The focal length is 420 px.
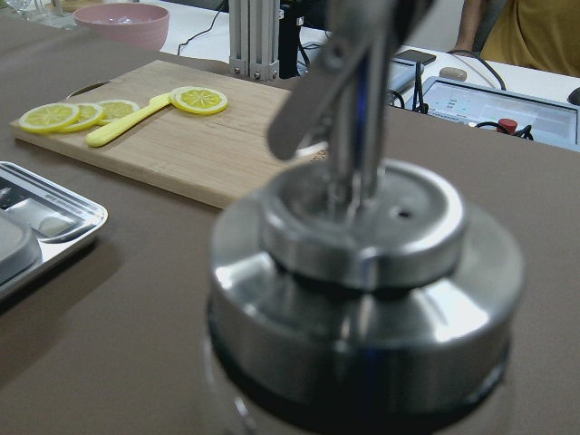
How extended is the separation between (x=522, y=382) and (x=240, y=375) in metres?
0.179

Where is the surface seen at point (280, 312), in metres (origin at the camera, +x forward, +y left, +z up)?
(0.149, 0.004, -0.034)

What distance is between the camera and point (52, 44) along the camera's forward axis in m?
0.681

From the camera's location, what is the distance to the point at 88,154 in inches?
15.58

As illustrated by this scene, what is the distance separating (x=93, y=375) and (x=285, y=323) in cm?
14.9

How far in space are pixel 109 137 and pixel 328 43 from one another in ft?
1.106

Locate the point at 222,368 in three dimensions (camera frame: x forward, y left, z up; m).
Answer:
(0.179, 0.029, -0.065)

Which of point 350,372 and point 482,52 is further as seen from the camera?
point 482,52

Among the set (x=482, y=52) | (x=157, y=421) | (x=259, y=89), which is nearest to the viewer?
(x=157, y=421)

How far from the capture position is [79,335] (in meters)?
0.254

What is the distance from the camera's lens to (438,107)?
0.753 metres

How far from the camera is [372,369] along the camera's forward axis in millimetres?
140

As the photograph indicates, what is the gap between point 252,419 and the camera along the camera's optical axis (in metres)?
0.172

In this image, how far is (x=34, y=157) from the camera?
410 millimetres

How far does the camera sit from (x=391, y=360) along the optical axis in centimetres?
13.9

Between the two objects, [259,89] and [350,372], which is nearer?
[350,372]

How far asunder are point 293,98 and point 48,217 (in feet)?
0.827

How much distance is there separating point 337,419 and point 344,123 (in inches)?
3.99

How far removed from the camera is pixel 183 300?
280 millimetres

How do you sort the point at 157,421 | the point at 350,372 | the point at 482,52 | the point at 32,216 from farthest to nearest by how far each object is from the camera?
the point at 482,52 → the point at 32,216 → the point at 157,421 → the point at 350,372

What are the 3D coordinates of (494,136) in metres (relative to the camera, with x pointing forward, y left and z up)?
(0.501, -0.243, 0.095)

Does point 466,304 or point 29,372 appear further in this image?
point 29,372

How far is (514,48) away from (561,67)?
0.160 metres
